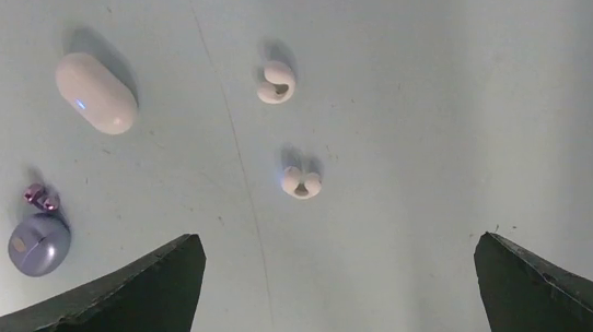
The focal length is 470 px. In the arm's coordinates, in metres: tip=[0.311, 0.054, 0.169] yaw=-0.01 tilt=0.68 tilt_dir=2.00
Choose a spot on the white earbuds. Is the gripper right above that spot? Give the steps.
White earbuds: pixel (301, 184)
Where the gripper would land: (423, 150)
Error right in the image ≈ -0.083 m
Error up in the image ≈ -0.029 m
Image right, in the arm's axes = (cos(yaw), sin(yaw)) = (cos(-0.01), sin(-0.01)) = (1.000, -0.010)
Image up, in the arm's axes = (-sin(yaw), cos(yaw)) = (0.010, 1.000)
Move = error right × image right + error up × image up = -0.083 × (1.000, -0.010) + (-0.029) × (0.010, 1.000) = (-0.083, -0.028) m
Target = tip + move = (0.311, 0.054) + (-0.083, -0.028) = (0.228, 0.026) m
Distance to move = √((-0.083)² + (-0.028)²) = 0.088 m
Lined up (within 0.02 m)? 0.088 ≥ 0.02, so no
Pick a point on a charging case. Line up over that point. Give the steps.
Charging case: pixel (95, 92)
Where the gripper would land: (423, 150)
Error right in the image ≈ -0.227 m
Error up in the image ≈ 0.033 m
Image right, in the arm's axes = (cos(yaw), sin(yaw)) = (cos(-0.01), sin(-0.01)) = (1.000, -0.010)
Image up, in the arm's axes = (-sin(yaw), cos(yaw)) = (0.010, 1.000)
Move = error right × image right + error up × image up = -0.227 × (1.000, -0.010) + 0.033 × (0.010, 1.000) = (-0.227, 0.035) m
Target = tip + move = (0.311, 0.054) + (-0.227, 0.035) = (0.084, 0.089) m
Distance to move = √((-0.227)² + 0.035²) = 0.230 m
Lined up to begin with (within 0.02 m)? 0.230 ≥ 0.02, so no
